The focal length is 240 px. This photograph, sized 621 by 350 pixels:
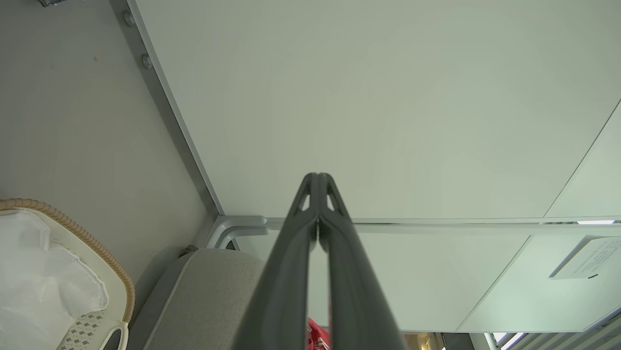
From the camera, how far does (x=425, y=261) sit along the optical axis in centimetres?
82.6

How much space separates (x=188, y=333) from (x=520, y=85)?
2.853ft

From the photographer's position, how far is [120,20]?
0.499 meters

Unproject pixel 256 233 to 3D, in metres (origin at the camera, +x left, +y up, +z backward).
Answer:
(0.204, -0.183, -0.891)

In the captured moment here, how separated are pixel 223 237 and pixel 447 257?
32.37 inches

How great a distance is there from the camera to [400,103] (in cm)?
53.5

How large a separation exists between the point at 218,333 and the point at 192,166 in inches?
20.32

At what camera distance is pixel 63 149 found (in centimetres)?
43.6

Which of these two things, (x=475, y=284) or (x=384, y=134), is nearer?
(x=384, y=134)

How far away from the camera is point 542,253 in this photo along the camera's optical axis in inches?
29.02

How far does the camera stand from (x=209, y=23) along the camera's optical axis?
0.512 metres

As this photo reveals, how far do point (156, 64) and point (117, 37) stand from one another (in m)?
0.089

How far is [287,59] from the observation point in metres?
0.554

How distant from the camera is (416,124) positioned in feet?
1.836

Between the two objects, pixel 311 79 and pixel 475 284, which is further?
pixel 475 284

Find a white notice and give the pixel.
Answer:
(581,257)

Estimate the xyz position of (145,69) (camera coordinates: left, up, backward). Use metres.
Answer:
(0.418, 0.291, -0.576)

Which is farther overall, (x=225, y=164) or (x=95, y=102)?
(x=225, y=164)
